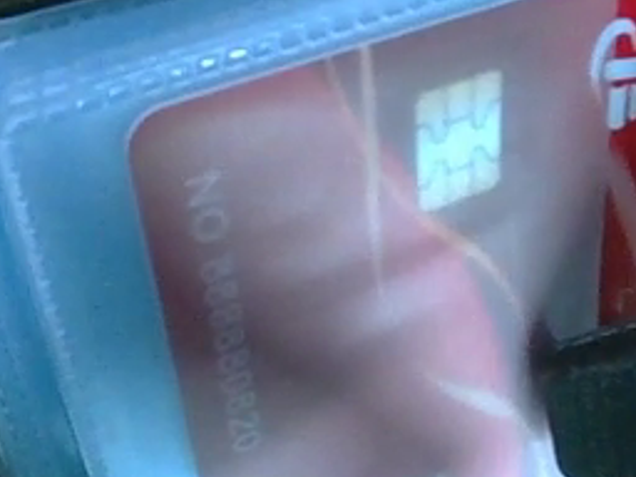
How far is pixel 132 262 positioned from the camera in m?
0.070

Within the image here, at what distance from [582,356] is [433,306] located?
0.056 feet

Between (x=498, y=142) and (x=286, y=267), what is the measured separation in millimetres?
20

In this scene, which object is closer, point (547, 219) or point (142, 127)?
point (142, 127)

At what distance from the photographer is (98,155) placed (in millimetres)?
65

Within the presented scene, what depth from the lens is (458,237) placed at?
0.082 metres

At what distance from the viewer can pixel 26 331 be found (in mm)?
74

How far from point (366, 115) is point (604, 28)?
23 mm

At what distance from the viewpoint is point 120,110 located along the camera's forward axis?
6.5 centimetres

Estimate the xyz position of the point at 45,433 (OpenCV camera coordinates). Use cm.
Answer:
(-2.3, 1.6, 8.0)

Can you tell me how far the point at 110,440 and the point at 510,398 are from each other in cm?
4.0

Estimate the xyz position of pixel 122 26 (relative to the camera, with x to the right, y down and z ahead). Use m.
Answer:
(-0.013, -0.014, 0.066)

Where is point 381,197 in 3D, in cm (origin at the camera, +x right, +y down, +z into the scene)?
(0.5, -0.3, 7.6)

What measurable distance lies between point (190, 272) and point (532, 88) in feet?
0.103

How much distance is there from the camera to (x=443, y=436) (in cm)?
9.3

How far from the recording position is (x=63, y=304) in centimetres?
6.9

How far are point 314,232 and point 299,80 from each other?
0.012m

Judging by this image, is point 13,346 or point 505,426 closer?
point 13,346

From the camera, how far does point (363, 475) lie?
0.090m

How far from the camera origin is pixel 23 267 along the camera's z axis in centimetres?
6.9
